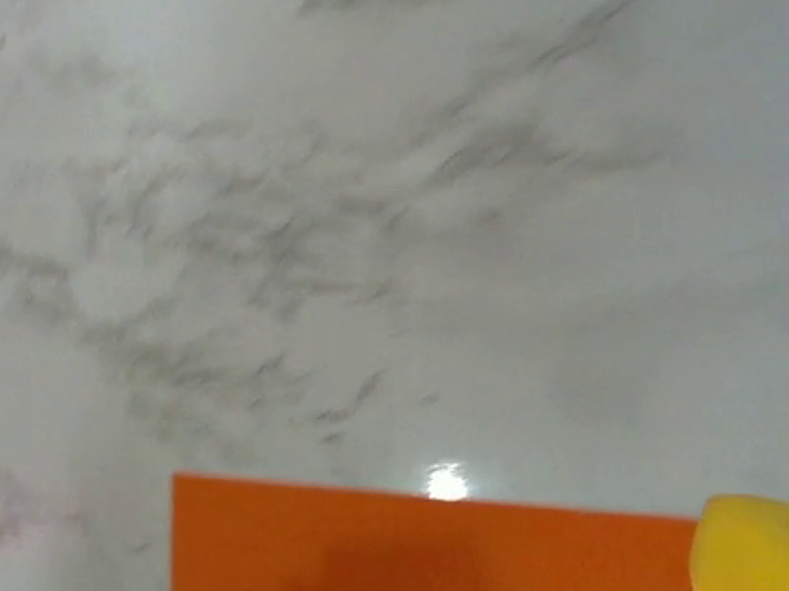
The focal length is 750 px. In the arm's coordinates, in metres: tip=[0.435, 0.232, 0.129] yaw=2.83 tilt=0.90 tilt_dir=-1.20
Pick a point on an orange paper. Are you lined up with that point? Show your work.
Orange paper: pixel (307, 588)
Going straight down, the gripper lands at: (642, 471)
Error right in the picture ≈ -0.107 m
Error up in the picture ≈ -0.041 m
Picture right, in the arm's axes = (cos(yaw), sin(yaw)) = (cos(2.83), sin(2.83)) = (-0.952, 0.307)
Picture up, in the arm's axes = (-sin(yaw), cos(yaw)) = (-0.307, -0.952)
Move = error right · picture right + error up · picture up = -0.107 · (-0.952, 0.307) + (-0.041) · (-0.307, -0.952) = (0.114, 0.006) m
New position = tip + move = (0.435, 0.232) + (0.114, 0.006) = (0.549, 0.238) m
Length of the move = √(0.114² + 0.006²) = 0.114 m
Lined up (within 0.02 m)? 0.114 ≥ 0.02, so no
